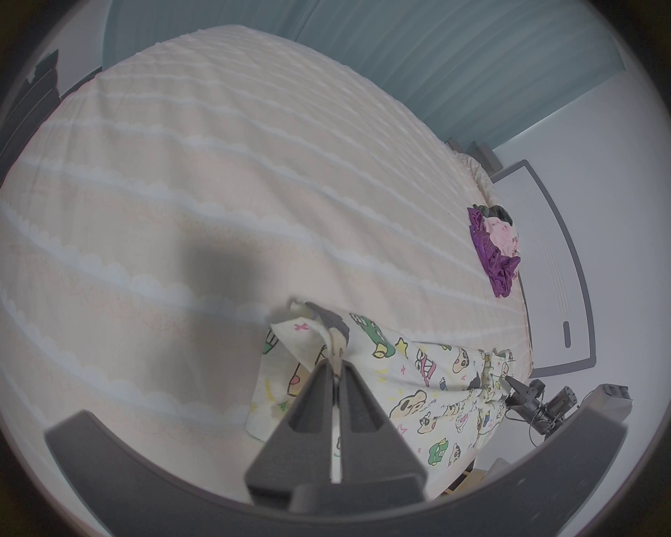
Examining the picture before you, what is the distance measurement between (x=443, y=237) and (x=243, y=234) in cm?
37.2

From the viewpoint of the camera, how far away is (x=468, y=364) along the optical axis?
0.229 meters

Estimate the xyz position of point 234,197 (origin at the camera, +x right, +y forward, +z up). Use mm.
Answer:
(-93, 149, 66)

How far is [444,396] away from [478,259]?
1.463 ft

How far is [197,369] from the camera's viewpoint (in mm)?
97

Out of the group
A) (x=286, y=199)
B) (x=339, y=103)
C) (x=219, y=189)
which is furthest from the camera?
(x=339, y=103)

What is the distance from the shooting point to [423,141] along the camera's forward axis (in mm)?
585

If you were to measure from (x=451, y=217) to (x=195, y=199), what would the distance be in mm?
528

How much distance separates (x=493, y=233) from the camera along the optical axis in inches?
20.74

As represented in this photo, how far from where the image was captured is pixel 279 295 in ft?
0.474

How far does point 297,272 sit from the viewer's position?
0.515 ft

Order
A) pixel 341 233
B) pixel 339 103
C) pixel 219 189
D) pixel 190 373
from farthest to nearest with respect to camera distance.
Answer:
pixel 339 103
pixel 341 233
pixel 219 189
pixel 190 373

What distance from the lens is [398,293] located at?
0.720 feet

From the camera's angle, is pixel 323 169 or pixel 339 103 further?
pixel 339 103

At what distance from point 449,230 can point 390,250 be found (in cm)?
25.3

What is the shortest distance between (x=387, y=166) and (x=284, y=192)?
0.794ft

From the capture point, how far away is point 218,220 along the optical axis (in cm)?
13.6

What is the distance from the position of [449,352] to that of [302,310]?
21.5cm

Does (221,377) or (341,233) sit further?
(341,233)

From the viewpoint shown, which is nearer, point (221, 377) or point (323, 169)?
point (221, 377)

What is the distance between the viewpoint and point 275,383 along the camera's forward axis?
0.367 ft

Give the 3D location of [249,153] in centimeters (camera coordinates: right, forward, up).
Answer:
(-9.5, 17.1, 12.9)

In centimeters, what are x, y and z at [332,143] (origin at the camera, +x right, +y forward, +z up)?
(-0.3, 25.5, 20.0)
